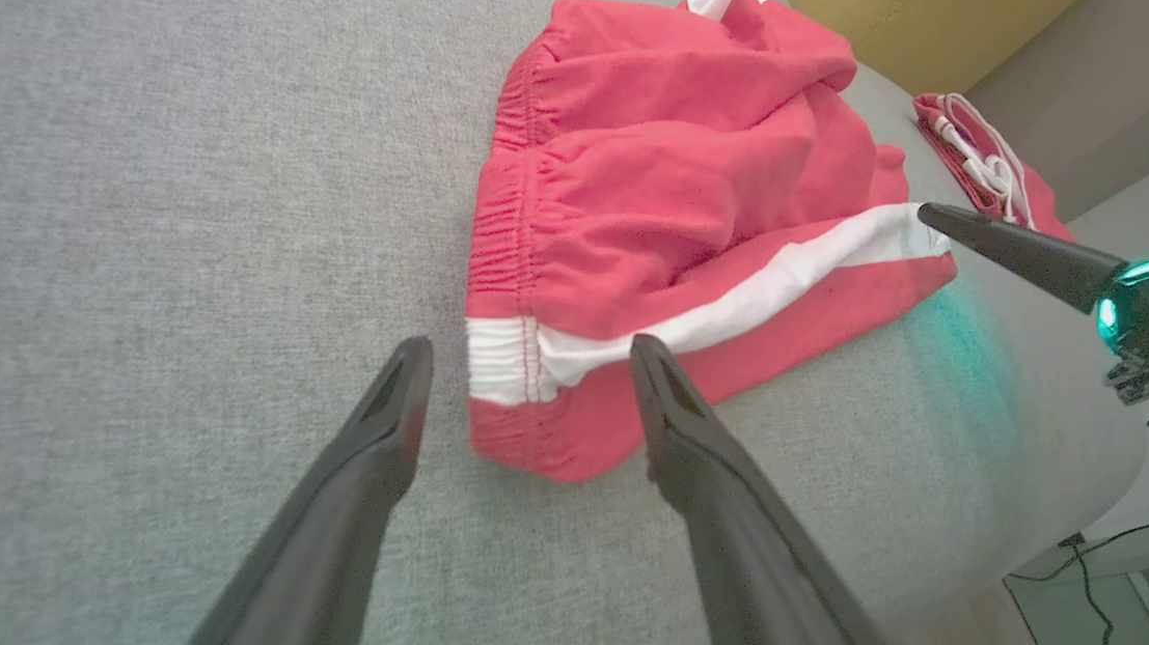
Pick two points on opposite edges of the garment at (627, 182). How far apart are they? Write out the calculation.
True size ≈ 15.4 cm
Endpoints: (546, 27), (737, 391)
Size in pixels = √((737 - 546)² + (391 - 27)²) = 411 px
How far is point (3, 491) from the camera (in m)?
0.098
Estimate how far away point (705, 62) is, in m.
0.193
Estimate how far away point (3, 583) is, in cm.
9.3
